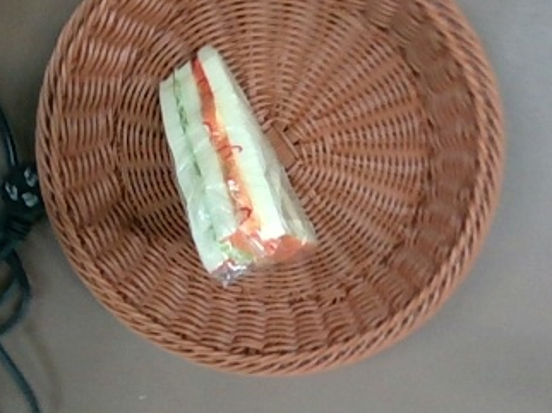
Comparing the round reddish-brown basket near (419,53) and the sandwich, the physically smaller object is the sandwich.
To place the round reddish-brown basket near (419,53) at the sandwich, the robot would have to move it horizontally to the left in the image.
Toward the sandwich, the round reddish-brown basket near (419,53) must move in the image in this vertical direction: down.
